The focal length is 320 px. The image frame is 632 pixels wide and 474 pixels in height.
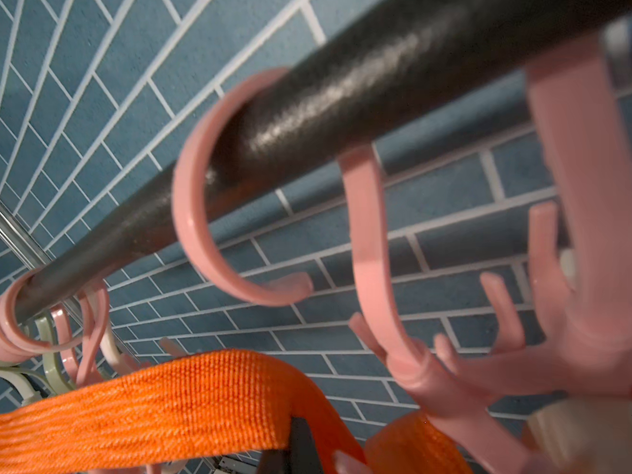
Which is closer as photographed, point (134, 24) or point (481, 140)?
point (481, 140)

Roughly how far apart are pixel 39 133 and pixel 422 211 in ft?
1.578

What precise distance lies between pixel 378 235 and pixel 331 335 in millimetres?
304

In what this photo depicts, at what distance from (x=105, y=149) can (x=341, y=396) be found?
0.408m

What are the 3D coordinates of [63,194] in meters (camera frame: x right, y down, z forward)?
(-0.384, -0.060, 0.450)

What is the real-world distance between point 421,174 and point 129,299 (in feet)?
1.760

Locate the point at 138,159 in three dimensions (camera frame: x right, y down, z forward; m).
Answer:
(-0.198, -0.080, 0.340)

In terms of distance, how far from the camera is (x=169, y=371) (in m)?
0.107

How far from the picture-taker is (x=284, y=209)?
29.4 centimetres

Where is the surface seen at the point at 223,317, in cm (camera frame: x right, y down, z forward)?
(-13.2, 10.7, 44.1)

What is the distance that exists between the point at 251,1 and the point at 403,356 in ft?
0.745

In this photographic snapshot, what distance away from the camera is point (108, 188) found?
0.391 meters

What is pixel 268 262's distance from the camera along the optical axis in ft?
1.118

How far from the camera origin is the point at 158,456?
0.098 metres

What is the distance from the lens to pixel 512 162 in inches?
8.33

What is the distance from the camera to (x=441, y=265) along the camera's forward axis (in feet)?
0.873

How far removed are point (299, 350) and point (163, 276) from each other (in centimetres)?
22.2

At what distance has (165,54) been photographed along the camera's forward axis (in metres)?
0.259

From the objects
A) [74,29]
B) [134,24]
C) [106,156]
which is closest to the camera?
[134,24]

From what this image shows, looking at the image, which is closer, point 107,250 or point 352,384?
point 107,250

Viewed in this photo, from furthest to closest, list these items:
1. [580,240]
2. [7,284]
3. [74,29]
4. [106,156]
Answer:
1. [7,284]
2. [106,156]
3. [74,29]
4. [580,240]

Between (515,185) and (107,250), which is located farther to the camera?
(515,185)

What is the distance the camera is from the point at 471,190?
227mm
